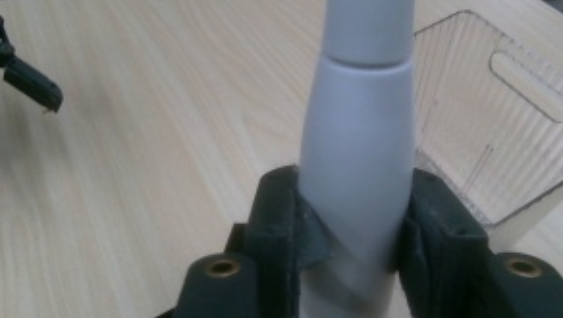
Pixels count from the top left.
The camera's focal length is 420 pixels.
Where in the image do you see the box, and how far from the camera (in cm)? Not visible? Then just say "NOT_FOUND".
(517, 133), 23.3 cm
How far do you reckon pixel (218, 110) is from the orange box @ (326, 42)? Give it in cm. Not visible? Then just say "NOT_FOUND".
NOT_FOUND
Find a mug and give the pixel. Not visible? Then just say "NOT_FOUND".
NOT_FOUND
